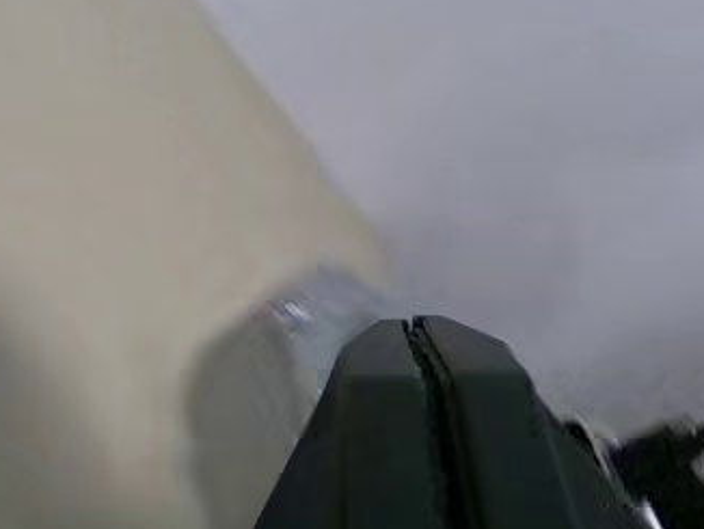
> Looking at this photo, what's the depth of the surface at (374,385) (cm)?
approximately 7.6 centimetres
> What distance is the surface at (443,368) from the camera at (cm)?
approximately 7.9 centimetres
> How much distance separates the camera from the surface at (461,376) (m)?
approximately 0.076 metres
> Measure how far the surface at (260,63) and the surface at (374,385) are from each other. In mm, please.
approximately 669 millimetres
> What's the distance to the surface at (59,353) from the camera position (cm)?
approximately 28.7 centimetres
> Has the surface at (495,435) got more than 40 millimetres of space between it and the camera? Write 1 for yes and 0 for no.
1
